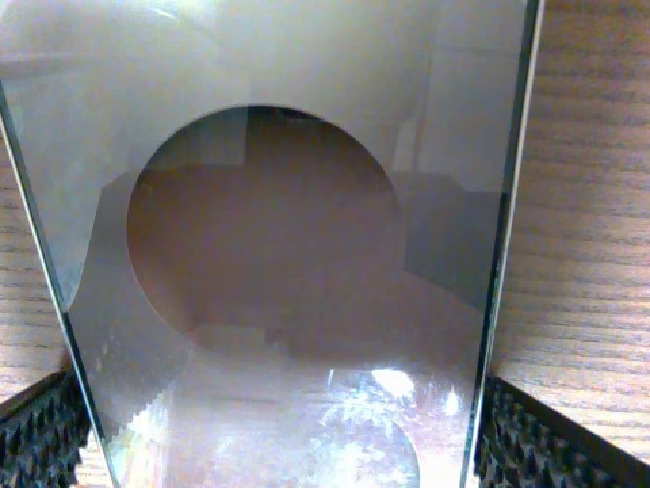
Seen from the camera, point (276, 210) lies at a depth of 7.4 centimeters.
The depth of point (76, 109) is 6.5 centimeters.
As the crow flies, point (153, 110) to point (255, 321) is 4.1 centimeters.
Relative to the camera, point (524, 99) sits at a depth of 7.1 centimeters.
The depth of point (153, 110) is 6.6 centimeters.
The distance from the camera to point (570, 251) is 8.7 centimeters.
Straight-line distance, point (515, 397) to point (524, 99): 5.3 centimeters.
